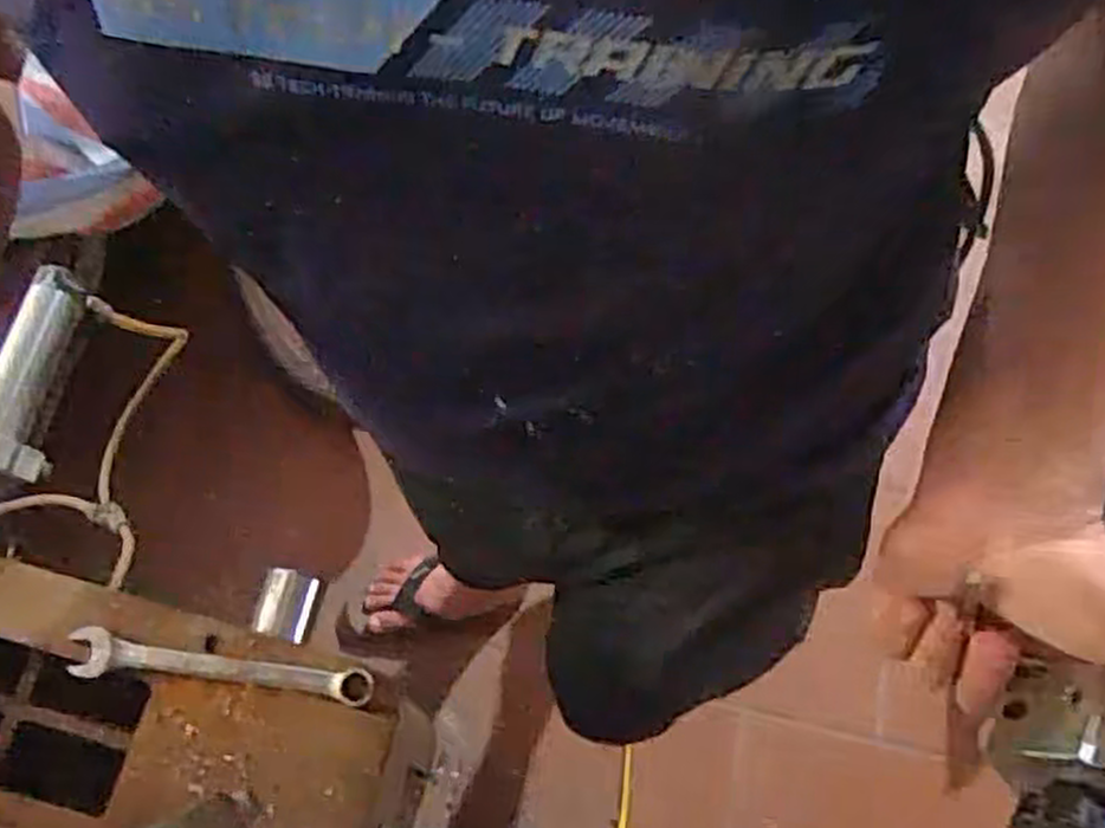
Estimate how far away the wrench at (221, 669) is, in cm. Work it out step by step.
Edges: (79, 651), (375, 684)
Actual size parallel to the image plane ≈ 19.7 cm
Size in pixels = √((375 - 79)² + (684 - 651)²) = 298 px
Focal length ≈ 930 px
Distance from the camera = focal length × actual size / size in pixels = 930 × 19.7 / 298 = 61.5 cm
